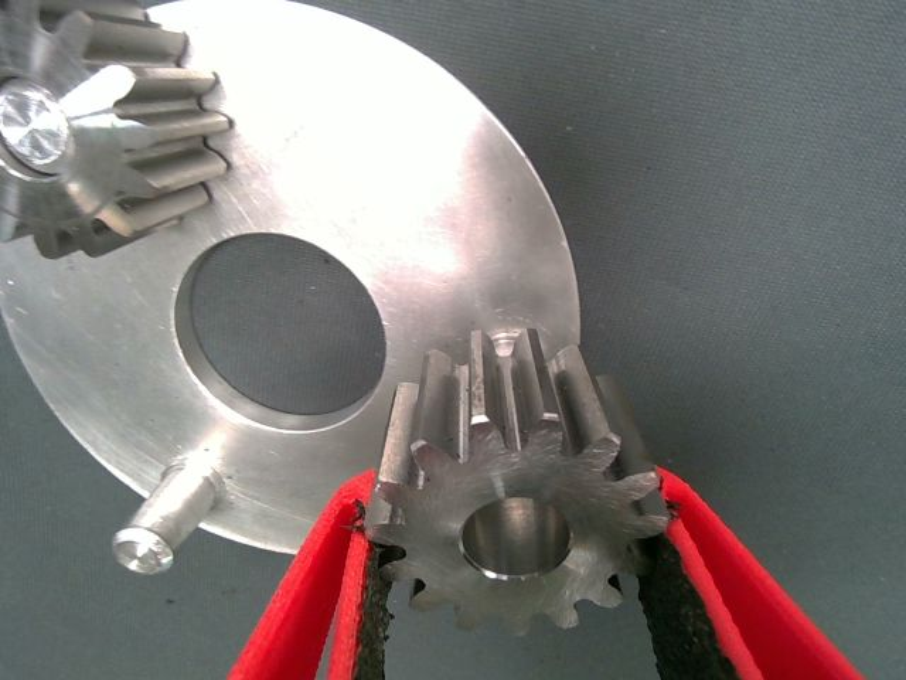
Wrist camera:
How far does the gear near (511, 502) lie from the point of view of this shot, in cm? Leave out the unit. 7.7
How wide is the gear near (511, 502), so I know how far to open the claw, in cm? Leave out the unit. 3.4
